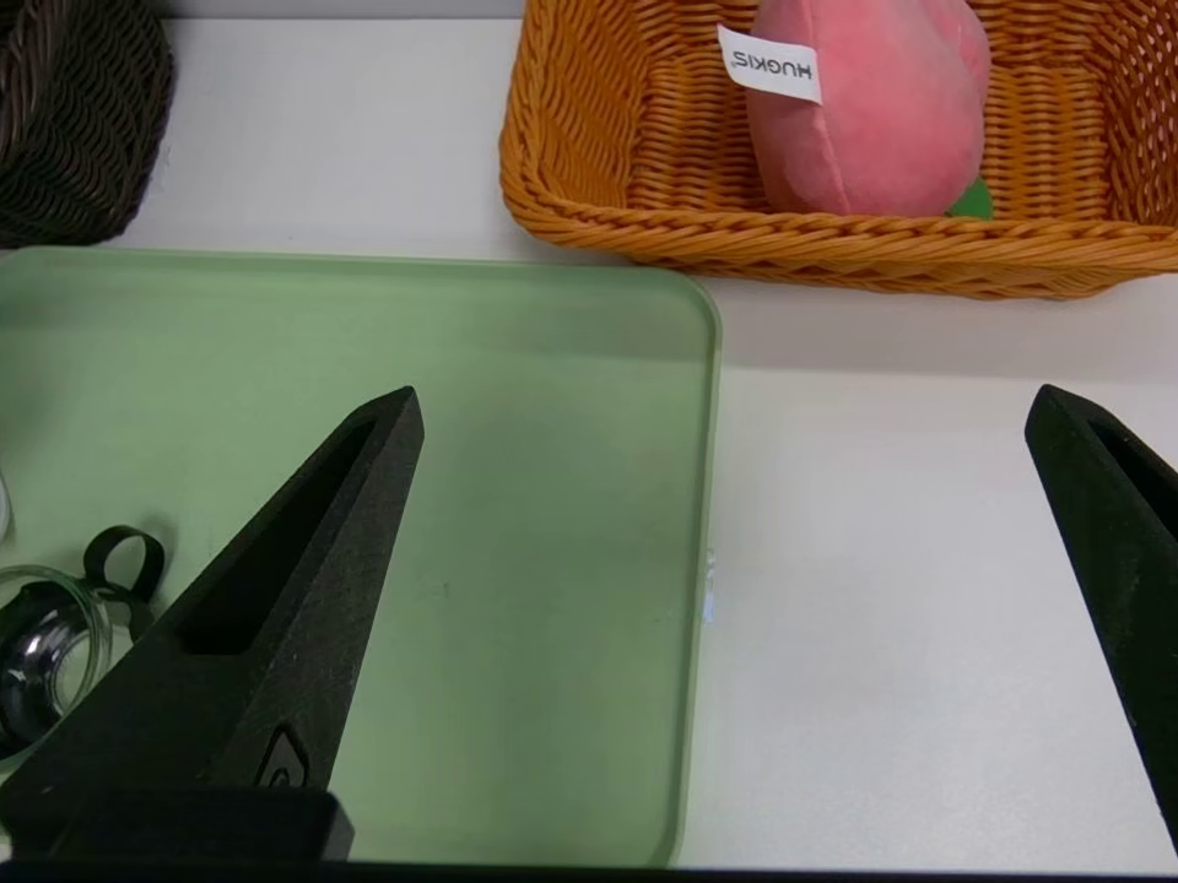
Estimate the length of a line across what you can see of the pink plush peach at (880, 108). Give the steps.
Real span ≈ 8.8 cm
Endpoints: (747, 108), (983, 108)
Span in the image = 983 - 747 = 236 px
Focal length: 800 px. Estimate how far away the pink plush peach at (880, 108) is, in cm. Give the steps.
Depth = focal length · real span / span in the image = 800 · 8.8 / 236 = 29.8 cm
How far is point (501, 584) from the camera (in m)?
0.338
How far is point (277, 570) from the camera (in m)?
0.086
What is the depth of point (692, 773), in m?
0.307
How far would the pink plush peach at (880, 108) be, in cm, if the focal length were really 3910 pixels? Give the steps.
Depth = focal length · real span / span in the image = 3910 · 8.8 / 236 = 145.8 cm
